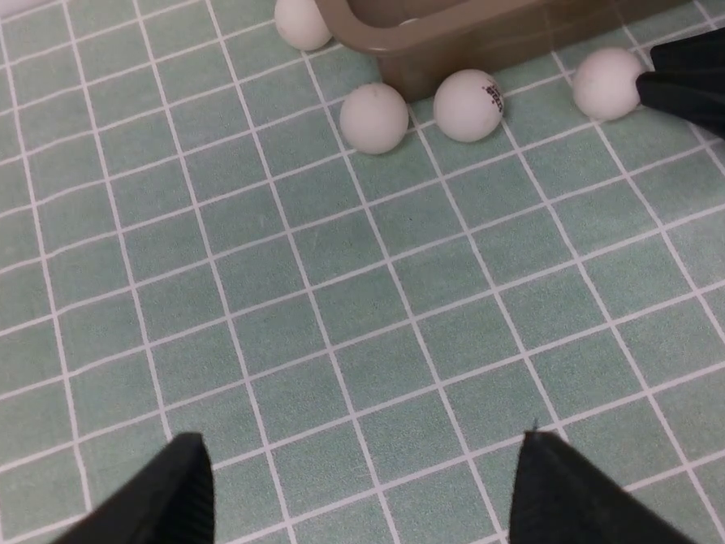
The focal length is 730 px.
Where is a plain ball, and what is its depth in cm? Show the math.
Location: (372, 118)
Endpoints: (374, 83), (374, 153)
Size in pixels = 153 - 83 = 70 px
True size: about 3.9 cm
Depth = focal length * true size / size in pixels = 730 * 3.9 / 70 = 40.7 cm
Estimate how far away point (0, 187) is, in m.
0.457
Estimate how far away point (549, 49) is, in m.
0.448
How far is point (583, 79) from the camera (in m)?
0.419
